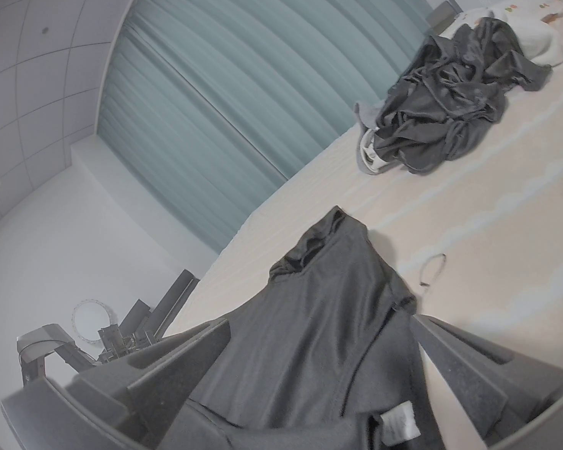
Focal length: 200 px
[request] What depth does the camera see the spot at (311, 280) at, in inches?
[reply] Looks like 9.5 inches.
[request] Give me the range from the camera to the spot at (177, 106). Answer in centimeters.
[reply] It's roughly 161.5 centimeters from the lens.
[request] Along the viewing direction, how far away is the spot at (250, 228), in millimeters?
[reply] Close to 1112 millimeters.
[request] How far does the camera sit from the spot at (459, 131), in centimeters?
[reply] Somewhere near 16.8 centimeters.
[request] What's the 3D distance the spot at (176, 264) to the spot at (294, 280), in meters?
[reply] Roughly 2.561 meters.
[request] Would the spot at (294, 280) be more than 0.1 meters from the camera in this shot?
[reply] yes
